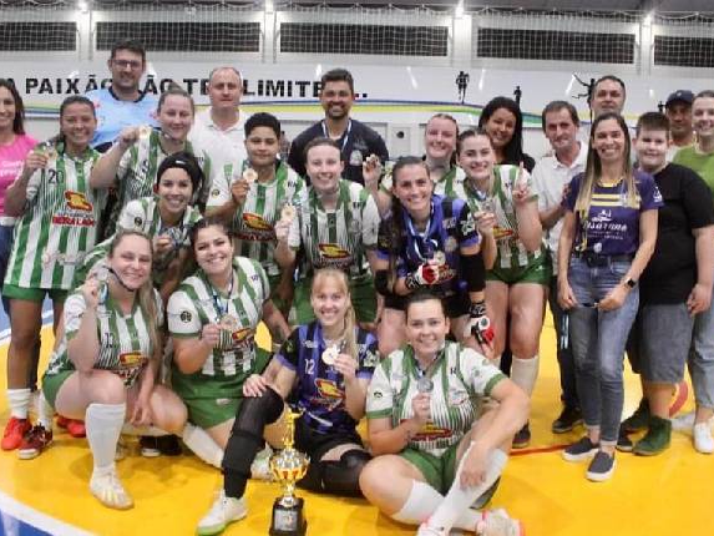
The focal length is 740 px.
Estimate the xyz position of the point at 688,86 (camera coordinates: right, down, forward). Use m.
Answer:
(9.09, -4.97, 20.15)

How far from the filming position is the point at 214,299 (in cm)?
396

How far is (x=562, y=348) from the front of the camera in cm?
477

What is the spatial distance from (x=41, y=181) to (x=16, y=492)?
1.78 metres

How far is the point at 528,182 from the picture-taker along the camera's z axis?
13.8ft

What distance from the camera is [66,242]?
4.48 m

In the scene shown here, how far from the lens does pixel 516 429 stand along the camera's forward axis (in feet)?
10.6

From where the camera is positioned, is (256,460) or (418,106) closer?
(256,460)

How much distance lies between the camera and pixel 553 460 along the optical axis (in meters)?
4.34

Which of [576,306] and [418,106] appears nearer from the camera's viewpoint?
[576,306]

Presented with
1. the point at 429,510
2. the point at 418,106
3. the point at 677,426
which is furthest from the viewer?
the point at 418,106

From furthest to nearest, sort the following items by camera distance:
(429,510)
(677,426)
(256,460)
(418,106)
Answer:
1. (418,106)
2. (677,426)
3. (256,460)
4. (429,510)

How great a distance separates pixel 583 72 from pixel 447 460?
739 inches

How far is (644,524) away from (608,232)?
4.99ft

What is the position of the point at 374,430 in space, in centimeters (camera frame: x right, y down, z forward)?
(8, 76, 346)

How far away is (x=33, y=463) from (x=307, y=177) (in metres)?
2.51

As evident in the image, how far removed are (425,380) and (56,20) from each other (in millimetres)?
20337

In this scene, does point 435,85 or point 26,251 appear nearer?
point 26,251

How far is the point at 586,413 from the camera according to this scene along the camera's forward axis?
436 cm

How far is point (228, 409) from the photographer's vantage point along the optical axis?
4.09 meters

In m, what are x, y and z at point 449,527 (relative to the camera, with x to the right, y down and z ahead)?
(0.40, 1.13, 3.21)

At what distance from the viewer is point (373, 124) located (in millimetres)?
19778

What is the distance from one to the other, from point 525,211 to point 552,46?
17730 millimetres
